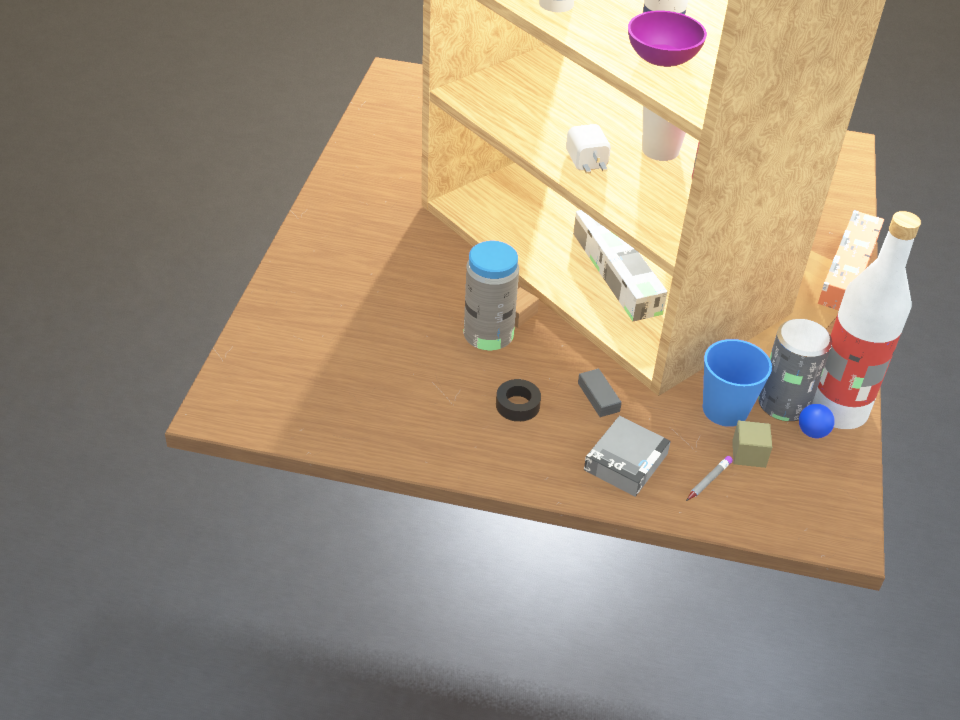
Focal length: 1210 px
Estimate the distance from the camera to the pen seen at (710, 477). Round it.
1.4m
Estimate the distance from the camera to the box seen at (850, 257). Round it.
1.7m
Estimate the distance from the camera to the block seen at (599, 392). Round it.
1.5m
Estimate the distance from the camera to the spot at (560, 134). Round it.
1.6m
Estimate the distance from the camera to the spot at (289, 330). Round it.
1.6m
